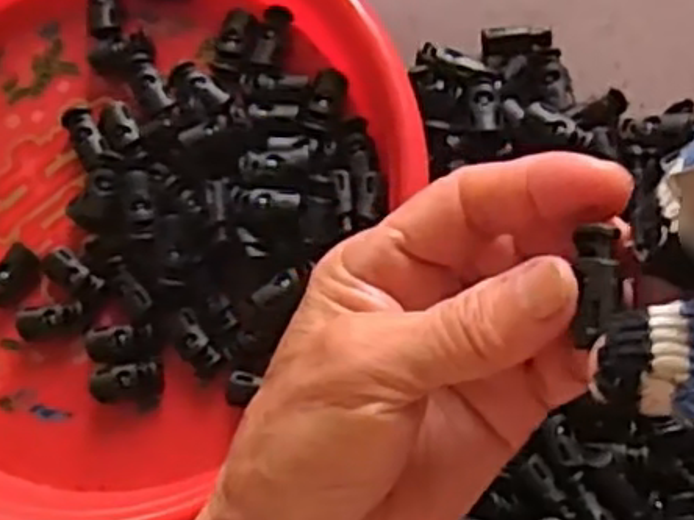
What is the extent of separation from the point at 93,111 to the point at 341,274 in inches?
8.03

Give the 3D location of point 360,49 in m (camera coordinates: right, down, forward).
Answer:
(0.006, -0.079, 0.373)

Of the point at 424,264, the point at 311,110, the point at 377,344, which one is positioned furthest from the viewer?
the point at 311,110

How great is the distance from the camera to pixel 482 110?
368 mm

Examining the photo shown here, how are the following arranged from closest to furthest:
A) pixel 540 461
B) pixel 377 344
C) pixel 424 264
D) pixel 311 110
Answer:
pixel 377 344 → pixel 424 264 → pixel 540 461 → pixel 311 110

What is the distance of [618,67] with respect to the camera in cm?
38.2

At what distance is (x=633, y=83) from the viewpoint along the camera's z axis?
1.247 ft

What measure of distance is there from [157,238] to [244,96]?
6.8 cm

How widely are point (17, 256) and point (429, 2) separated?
19.8 cm

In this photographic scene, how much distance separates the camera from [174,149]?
38.9 centimetres

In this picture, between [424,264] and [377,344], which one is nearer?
[377,344]

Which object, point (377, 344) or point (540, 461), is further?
point (540, 461)

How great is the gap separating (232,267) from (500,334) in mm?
175

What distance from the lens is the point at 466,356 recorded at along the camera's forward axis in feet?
0.699

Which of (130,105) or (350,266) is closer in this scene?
(350,266)

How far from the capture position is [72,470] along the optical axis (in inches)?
14.94

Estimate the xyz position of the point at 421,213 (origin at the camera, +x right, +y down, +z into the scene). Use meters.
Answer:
(0.019, -0.011, 0.236)

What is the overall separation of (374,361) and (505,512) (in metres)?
0.143

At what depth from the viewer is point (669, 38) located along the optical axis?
38.1 cm

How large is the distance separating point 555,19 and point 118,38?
0.180 m

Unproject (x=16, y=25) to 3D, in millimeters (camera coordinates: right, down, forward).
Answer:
(-141, -99, 429)

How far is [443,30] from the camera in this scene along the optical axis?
39.4 centimetres

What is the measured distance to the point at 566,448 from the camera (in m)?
0.331
